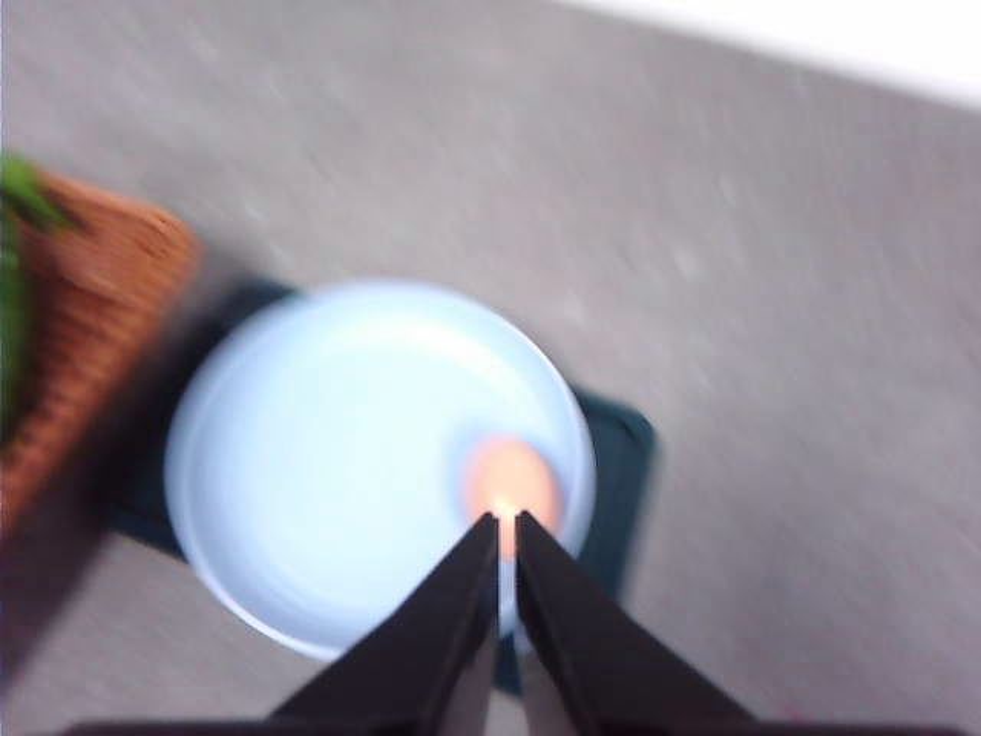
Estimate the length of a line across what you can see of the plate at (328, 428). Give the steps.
Real span ~ 19.9 cm
Edge pixels: (178, 536), (556, 371)
Apparent span = sqrt((556 - 178)**2 + (536 - 371)**2) = 412 px
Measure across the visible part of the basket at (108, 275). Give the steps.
Real span ~ 16.6 cm
Edge pixels: (30, 505), (124, 198)
Apparent span = sqrt((124 - 30)**2 + (505 - 198)**2) = 321 px
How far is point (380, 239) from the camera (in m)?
0.471
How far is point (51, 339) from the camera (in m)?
0.392
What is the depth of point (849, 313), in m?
0.463
